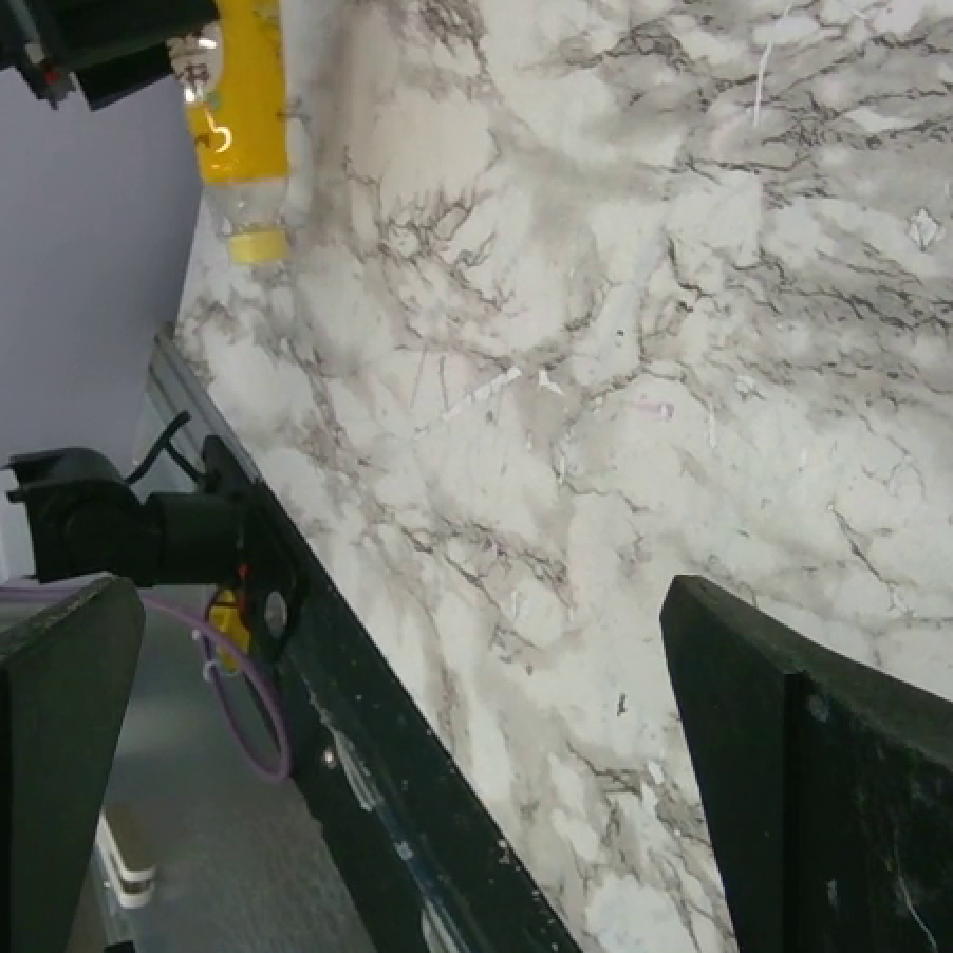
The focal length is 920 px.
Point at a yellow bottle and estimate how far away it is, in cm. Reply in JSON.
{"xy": [229, 55], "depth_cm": 46.8}
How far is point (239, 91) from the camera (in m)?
0.48
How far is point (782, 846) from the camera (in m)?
0.10
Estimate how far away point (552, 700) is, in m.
0.36
